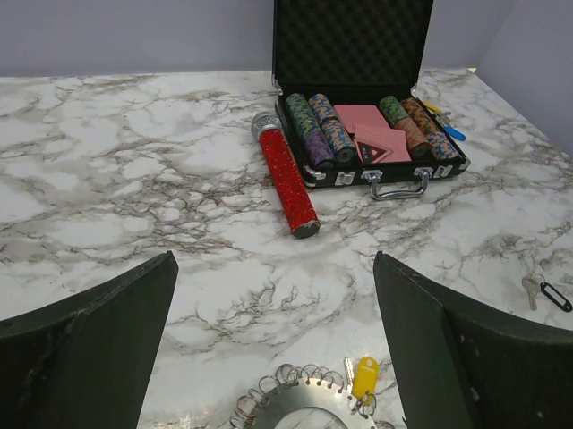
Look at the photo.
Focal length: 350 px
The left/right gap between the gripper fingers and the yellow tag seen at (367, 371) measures 89 mm right.
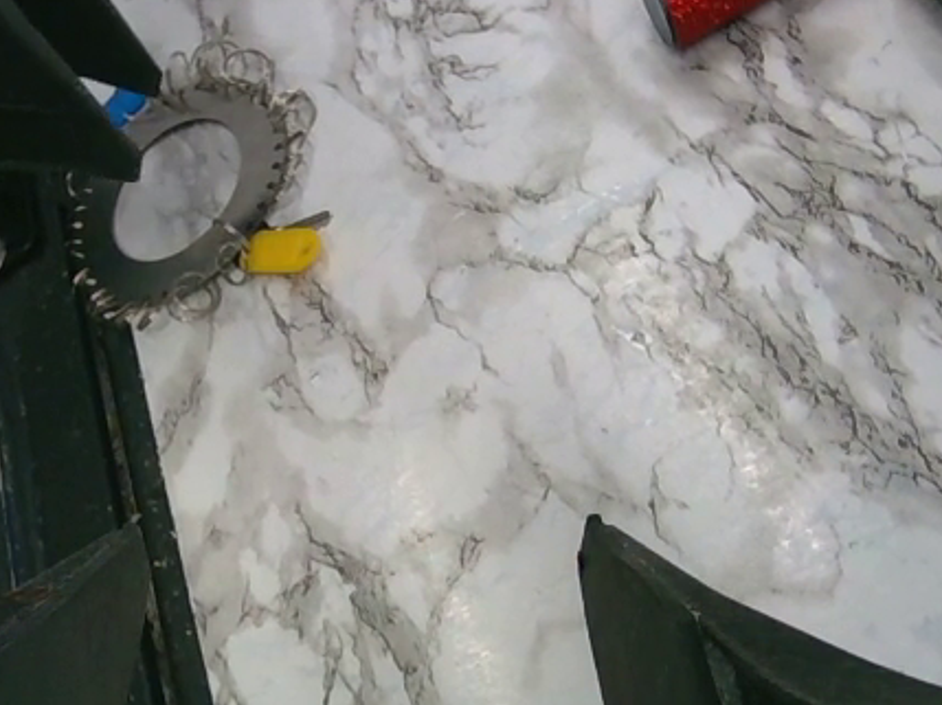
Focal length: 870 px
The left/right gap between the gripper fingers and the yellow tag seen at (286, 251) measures 43 mm left.
